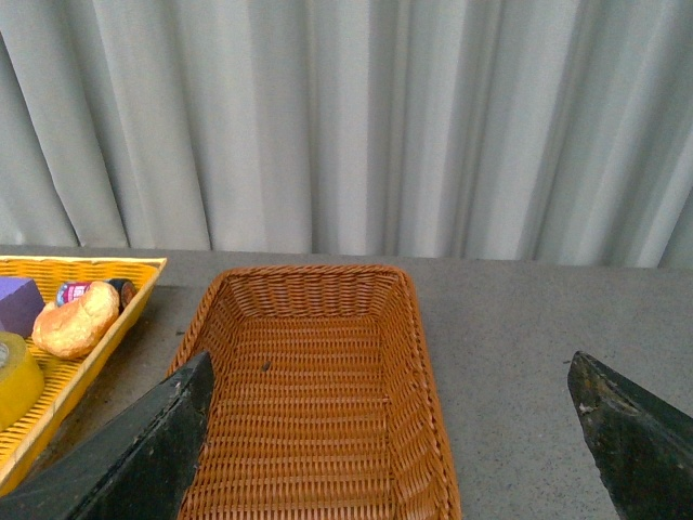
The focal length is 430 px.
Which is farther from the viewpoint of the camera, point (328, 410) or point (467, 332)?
point (467, 332)

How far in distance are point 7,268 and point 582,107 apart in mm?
839

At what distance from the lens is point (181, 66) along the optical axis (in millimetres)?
591

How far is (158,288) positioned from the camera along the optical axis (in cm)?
63.3

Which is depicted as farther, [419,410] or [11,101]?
[11,101]

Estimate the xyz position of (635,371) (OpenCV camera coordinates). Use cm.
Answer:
(32.7, 12.0, 48.6)

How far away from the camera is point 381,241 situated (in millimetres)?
737

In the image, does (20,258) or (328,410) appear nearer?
(328,410)

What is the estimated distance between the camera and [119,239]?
736 mm

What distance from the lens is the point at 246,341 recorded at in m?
0.507

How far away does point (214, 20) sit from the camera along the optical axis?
1.803ft

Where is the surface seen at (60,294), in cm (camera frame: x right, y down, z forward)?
(-35.2, 3.5, 52.4)

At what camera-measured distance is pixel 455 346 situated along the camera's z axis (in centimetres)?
52.2

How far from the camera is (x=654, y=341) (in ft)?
1.739

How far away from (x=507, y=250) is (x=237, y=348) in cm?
45.8

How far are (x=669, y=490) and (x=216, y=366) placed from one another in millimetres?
431

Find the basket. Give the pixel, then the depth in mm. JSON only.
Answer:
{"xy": [314, 401], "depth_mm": 428}

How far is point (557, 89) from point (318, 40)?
0.324 m
